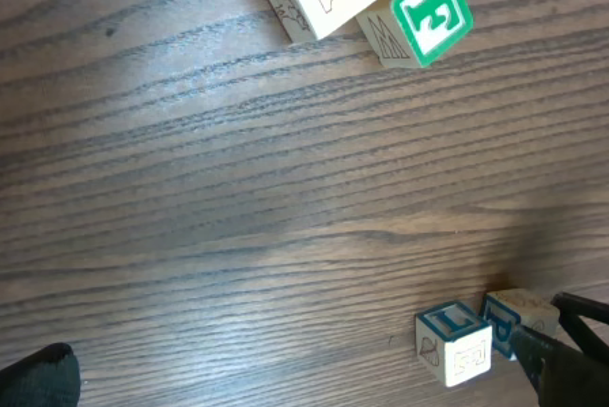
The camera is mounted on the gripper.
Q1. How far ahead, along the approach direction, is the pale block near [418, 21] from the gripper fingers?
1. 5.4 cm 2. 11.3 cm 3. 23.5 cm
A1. 2

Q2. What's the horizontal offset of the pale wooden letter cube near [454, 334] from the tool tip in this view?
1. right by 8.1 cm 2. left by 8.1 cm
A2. 1

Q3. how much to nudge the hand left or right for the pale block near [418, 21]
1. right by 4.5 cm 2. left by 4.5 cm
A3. 1

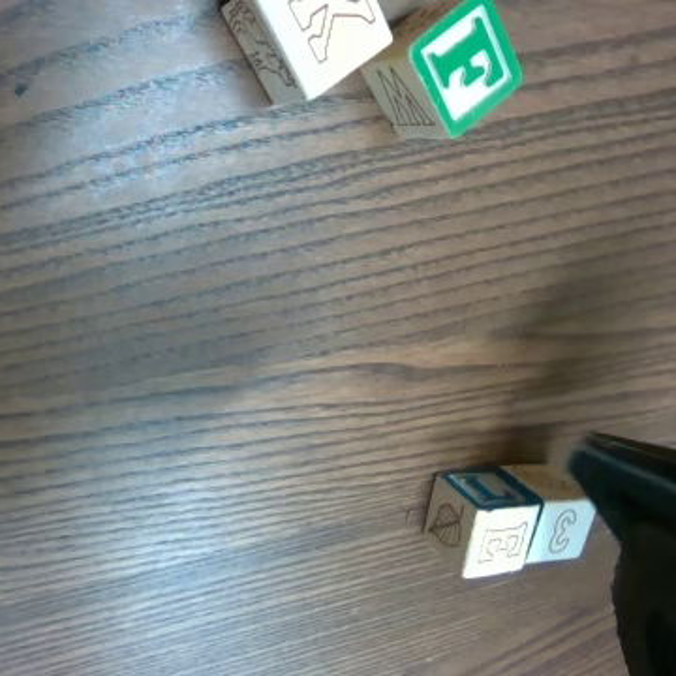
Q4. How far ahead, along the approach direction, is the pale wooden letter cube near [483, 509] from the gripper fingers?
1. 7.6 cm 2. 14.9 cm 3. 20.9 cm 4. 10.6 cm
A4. 4

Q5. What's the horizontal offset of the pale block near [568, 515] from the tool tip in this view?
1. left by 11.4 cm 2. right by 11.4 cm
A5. 2

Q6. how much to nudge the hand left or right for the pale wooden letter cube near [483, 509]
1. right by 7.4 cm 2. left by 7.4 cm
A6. 1

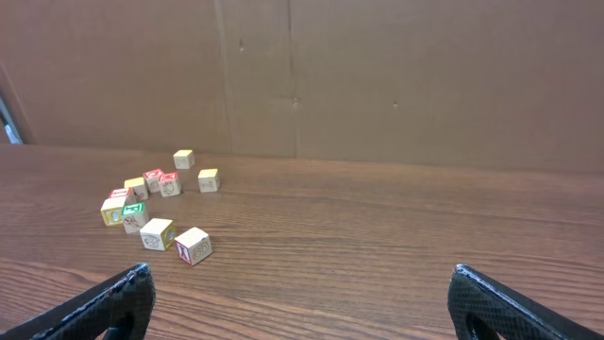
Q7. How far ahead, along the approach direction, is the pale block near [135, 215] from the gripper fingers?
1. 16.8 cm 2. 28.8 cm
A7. 2

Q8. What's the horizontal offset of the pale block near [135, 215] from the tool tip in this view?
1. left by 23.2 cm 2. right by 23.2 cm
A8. 1

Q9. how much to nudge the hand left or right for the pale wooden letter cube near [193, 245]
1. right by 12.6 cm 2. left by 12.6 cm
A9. 2

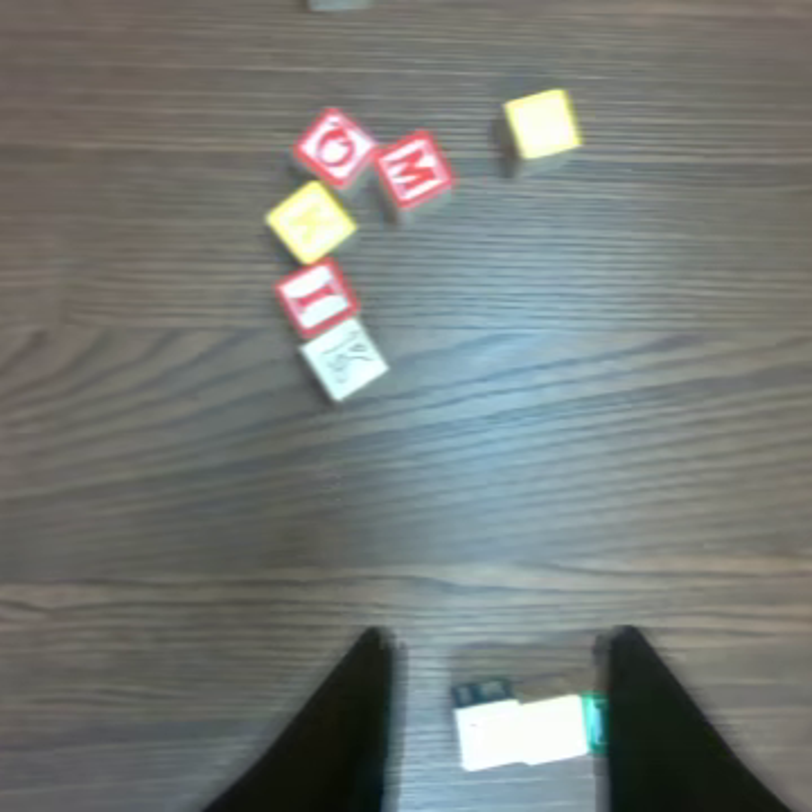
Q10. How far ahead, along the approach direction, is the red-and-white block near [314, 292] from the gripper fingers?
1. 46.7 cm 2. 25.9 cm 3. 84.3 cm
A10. 2

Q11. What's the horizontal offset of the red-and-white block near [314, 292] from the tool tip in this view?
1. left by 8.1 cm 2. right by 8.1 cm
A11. 1

